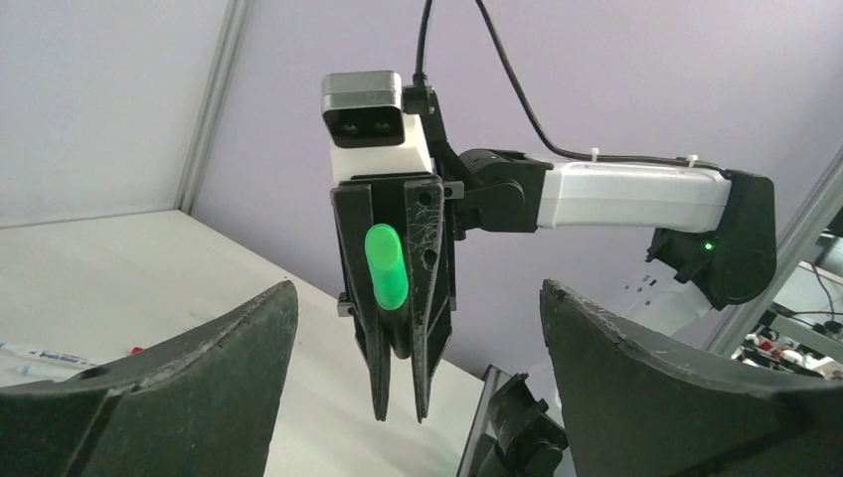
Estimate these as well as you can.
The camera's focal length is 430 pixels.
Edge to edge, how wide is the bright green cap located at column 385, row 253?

1.5 cm wide.

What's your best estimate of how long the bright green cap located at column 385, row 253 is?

My estimate is 4.1 cm.

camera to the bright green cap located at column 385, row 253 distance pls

It's about 18.6 cm away.

